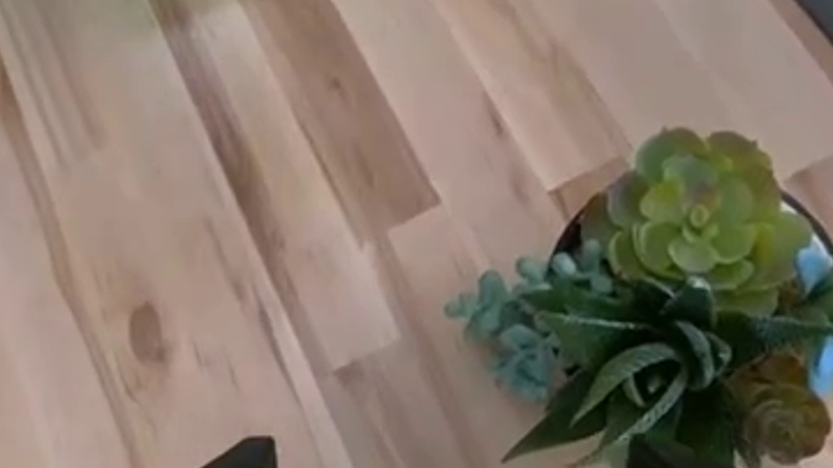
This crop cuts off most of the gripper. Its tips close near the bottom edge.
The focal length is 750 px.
(1) Is the small green plant still farther away than 0.07 meters along the line the tool tip is pointing?
1. Yes
2. No
Solution: 1
(2) Tell me the sideways offset of the small green plant relative to the end effector.
1. left by 0.084 meters
2. right by 0.084 meters
Solution: 2
